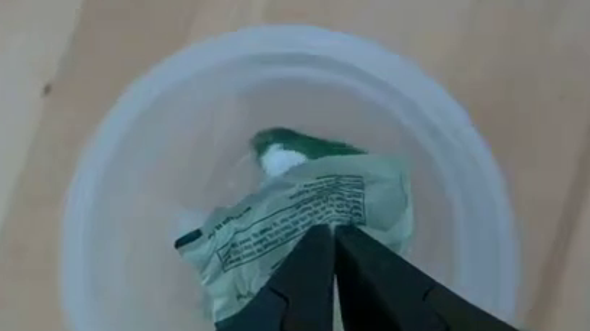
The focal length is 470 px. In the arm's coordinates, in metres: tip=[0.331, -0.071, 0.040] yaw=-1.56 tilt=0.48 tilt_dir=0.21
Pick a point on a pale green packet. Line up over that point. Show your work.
Pale green packet: at (346, 190)
Spot straight below the gripper: (333, 232)
Gap right in the image ~ 0.004 m
Gap up in the image ~ 0.012 m
Image right, in the arm's axes = (cos(yaw), sin(yaw)) = (cos(-1.56), sin(-1.56)) = (0.011, -1.000)
Image up, in the arm's axes = (-sin(yaw), cos(yaw)) = (1.000, 0.011)
Move = gap right * image right + gap up * image up = 0.004 * (0.011, -1.000) + 0.012 * (1.000, 0.011) = (0.012, -0.004) m
New position = tip + move = (0.331, -0.071) + (0.012, -0.004) = (0.343, -0.075) m
Distance to move = sqrt(0.012**2 + (-0.004)**2) = 0.013 m
Lined up before the move (within 0.02 m)? 0.013 < 0.02, so yes
